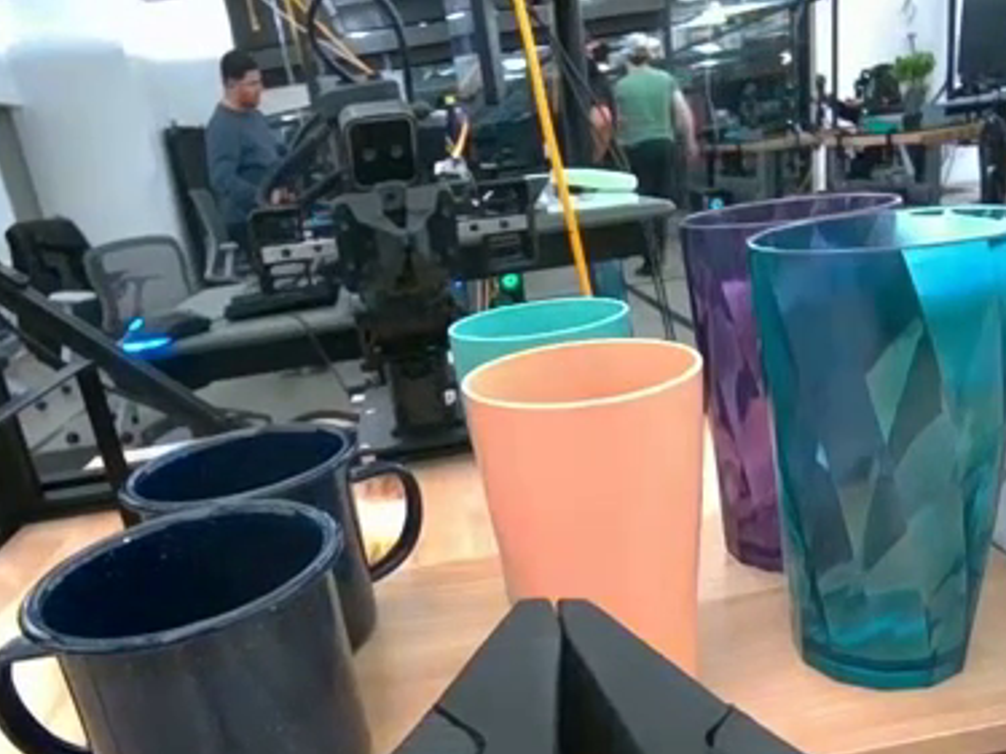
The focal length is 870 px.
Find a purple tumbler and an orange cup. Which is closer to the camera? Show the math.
Purple tumbler: at (717, 232), depth ≈ 36.1 cm
Orange cup: at (580, 409), depth ≈ 24.1 cm
Depths: 24.1 < 36.1
Answer: orange cup
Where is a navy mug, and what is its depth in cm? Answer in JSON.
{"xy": [229, 639], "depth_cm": 24.4}
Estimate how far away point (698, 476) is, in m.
0.273
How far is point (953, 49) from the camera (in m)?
4.452
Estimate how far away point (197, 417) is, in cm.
74.0
